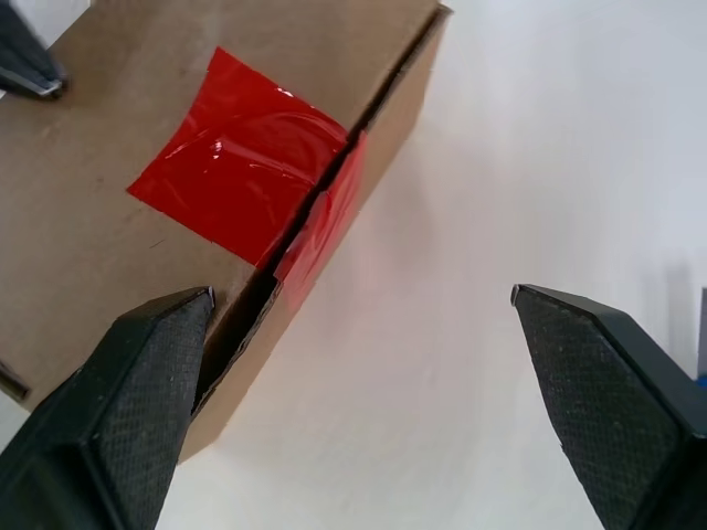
| camera-nearest of point (479, 475) and the red tape at (236, 155) | the red tape at (236, 155) |
| real distance the red tape at (236, 155) to point (315, 43) | 38 millimeters |
| camera depth of point (315, 43) | 115 millimeters |
| farther from lens, point (667, 369) or point (102, 195) | point (102, 195) |
| point (481, 483) camera range | 129 millimeters |
